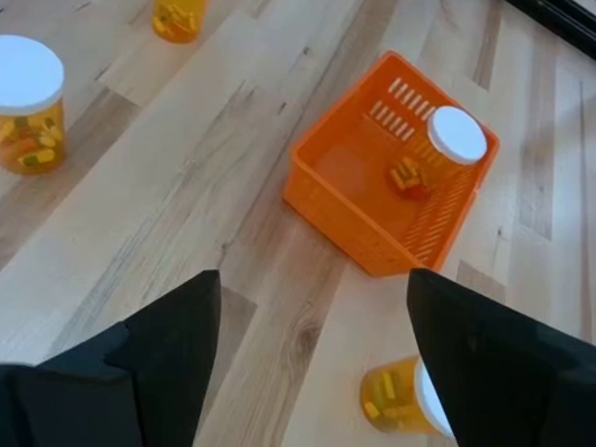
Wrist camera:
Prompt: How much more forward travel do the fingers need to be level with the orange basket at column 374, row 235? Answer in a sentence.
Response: In the gripper's forward direction, the gap from the tips to the orange basket at column 374, row 235 measures 13.7 cm.

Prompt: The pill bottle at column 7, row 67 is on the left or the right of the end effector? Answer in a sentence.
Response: To bring the tool in line with the pill bottle at column 7, row 67, nudge it left.

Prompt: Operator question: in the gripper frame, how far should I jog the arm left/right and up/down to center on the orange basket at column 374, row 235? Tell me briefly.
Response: Move the gripper 4.5 cm right and 4.3 cm down.

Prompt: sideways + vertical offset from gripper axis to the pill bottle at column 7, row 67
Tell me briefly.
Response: It's 14.0 cm left and 5.2 cm up.

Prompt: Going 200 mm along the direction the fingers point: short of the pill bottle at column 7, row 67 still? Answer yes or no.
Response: no

